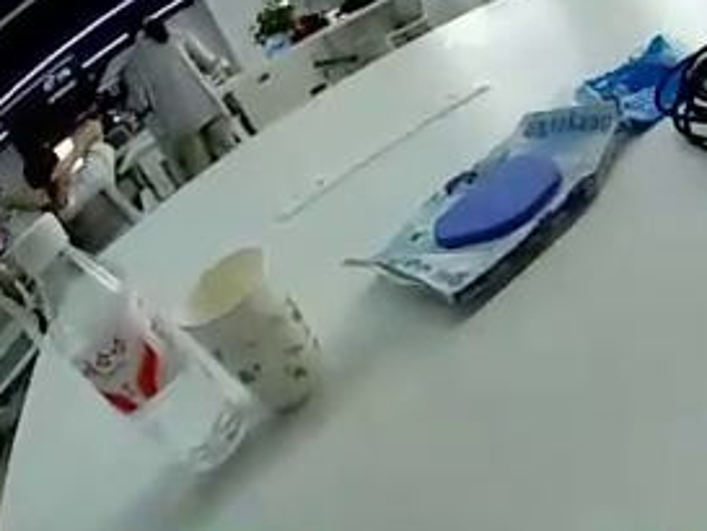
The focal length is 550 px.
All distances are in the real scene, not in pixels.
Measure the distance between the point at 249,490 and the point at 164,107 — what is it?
2716 millimetres

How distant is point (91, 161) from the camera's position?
2204mm

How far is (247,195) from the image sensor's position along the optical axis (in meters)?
0.771

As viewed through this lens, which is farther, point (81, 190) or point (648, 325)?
point (81, 190)

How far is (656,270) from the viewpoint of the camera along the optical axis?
250mm

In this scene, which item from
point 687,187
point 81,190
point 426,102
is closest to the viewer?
point 687,187

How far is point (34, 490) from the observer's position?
44.7 cm

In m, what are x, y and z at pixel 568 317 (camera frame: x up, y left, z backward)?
(-0.026, -0.107, -0.259)

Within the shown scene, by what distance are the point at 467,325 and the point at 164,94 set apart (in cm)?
271.0

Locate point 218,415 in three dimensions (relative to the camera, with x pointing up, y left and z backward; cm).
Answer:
(-8.7, 8.4, -31.4)

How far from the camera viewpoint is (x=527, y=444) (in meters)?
0.214

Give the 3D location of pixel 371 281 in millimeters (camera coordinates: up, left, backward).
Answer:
(-11, -13, -391)

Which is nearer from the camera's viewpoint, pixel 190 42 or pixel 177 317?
pixel 177 317

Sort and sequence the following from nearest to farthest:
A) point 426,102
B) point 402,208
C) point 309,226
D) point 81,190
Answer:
point 402,208
point 309,226
point 426,102
point 81,190

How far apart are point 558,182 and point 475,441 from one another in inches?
7.99

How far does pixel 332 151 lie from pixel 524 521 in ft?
1.968

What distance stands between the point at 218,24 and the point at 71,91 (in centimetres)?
286.5

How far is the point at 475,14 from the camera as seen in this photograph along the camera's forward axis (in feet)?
3.737

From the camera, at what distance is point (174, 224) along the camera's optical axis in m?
0.897

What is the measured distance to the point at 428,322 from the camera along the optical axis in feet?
1.043

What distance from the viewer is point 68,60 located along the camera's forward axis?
2.865 m

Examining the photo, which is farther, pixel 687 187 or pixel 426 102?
pixel 426 102

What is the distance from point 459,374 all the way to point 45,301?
228 millimetres
